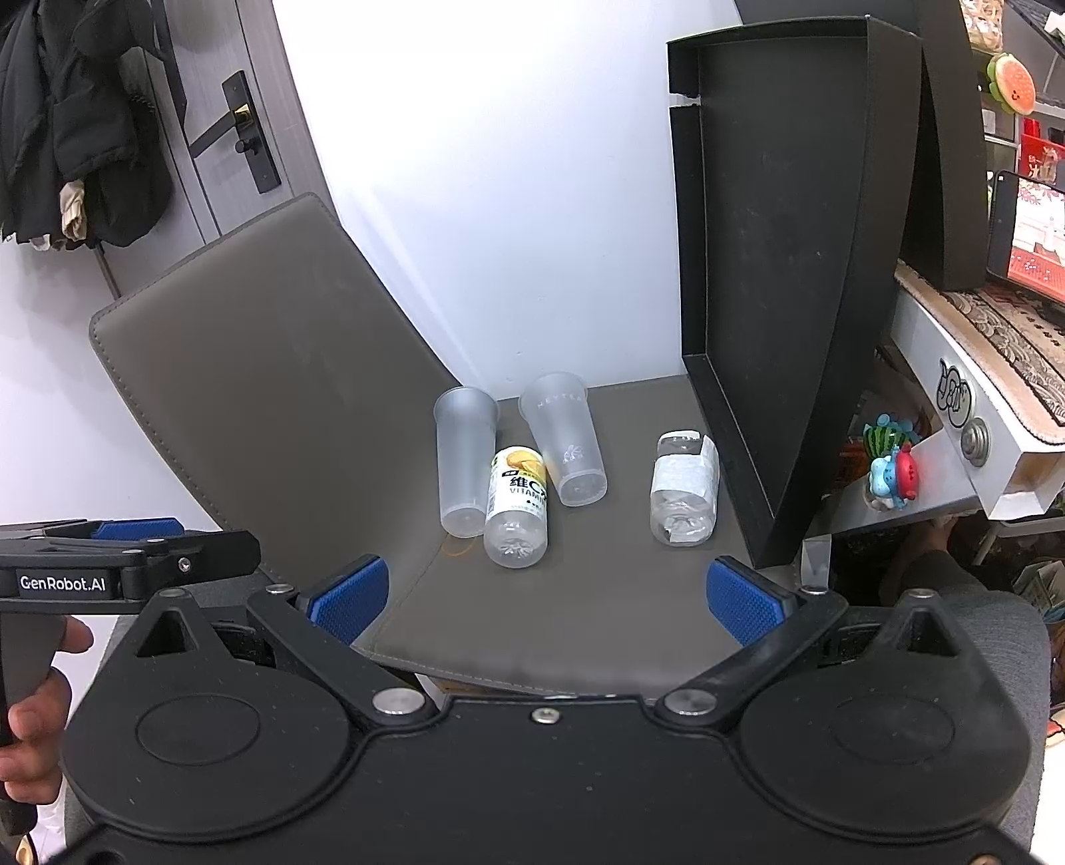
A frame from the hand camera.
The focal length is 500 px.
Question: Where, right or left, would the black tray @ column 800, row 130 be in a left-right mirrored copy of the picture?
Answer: left

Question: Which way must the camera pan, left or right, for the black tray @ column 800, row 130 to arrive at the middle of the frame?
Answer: right

